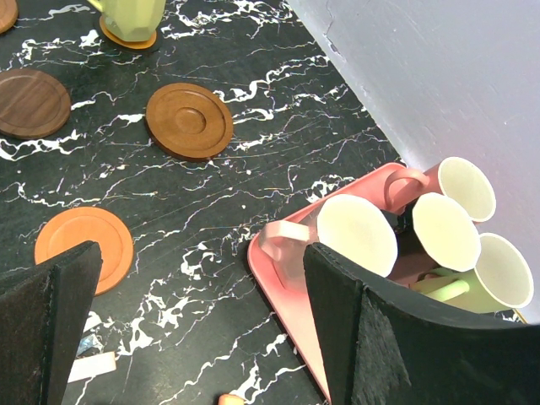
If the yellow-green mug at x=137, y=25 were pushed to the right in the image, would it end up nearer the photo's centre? Yes
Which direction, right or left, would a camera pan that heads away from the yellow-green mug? Right
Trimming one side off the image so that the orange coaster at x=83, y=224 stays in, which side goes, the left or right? Right
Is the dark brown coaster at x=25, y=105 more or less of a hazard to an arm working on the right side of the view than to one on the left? Less
